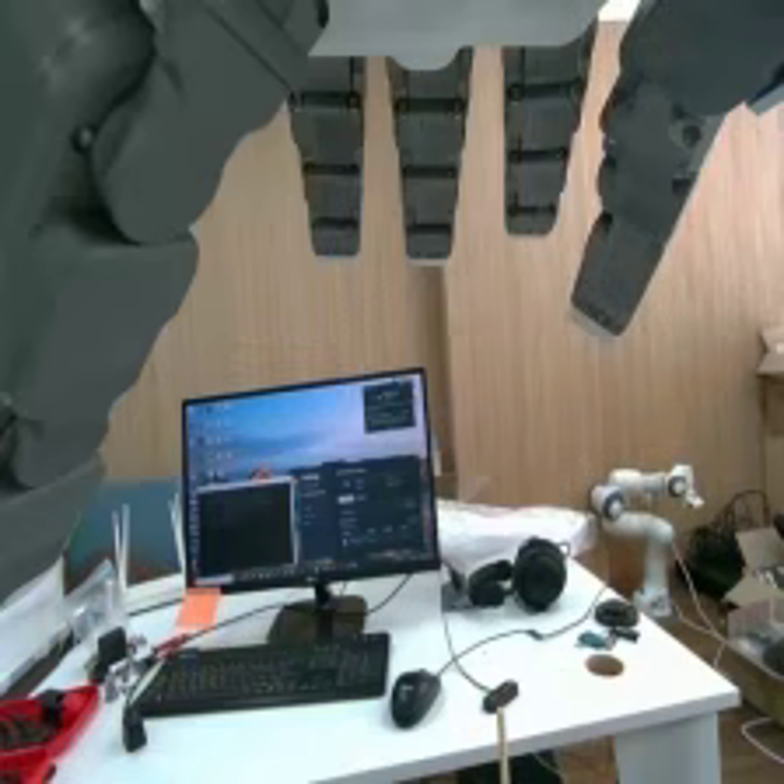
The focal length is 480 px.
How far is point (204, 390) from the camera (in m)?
2.693
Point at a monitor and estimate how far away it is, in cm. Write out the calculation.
Pixel: (323, 484)
Edge pixels: (185, 495), (429, 470)
Apparent size = √((429 - 185)² + (495 - 470)²) = 245 px
Physical size ≈ 52.7 cm
Distance = focal length · physical size / apparent size = 480 · 52.7 / 245 = 103.2 cm
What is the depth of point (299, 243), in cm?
272.0
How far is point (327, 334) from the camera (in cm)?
273.9
